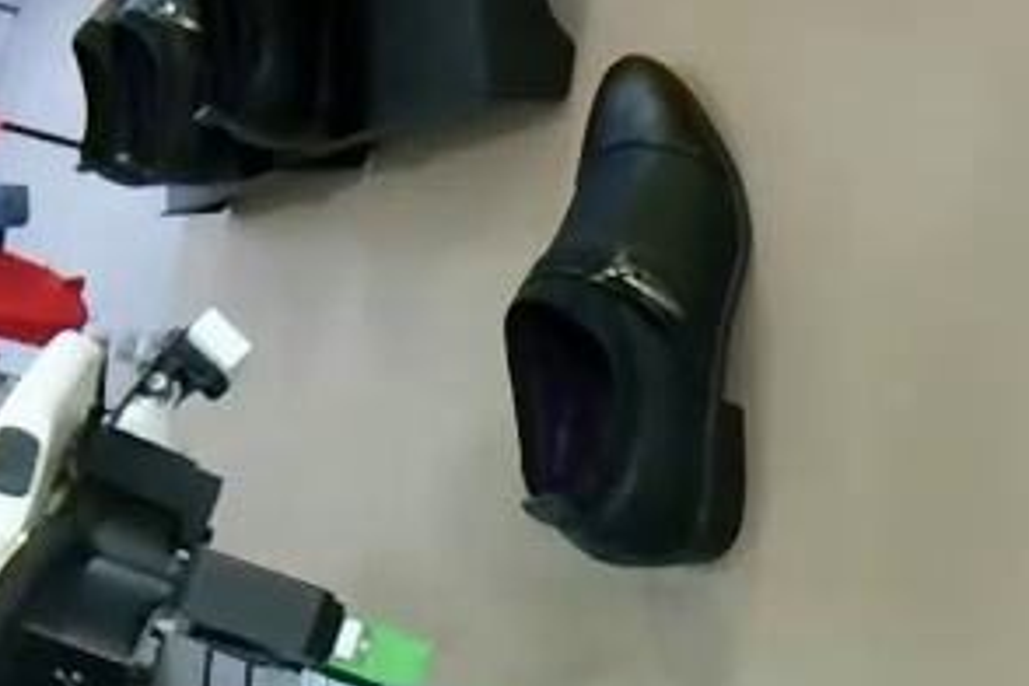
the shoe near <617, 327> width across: 10.3 cm
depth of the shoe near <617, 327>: 56.5 cm
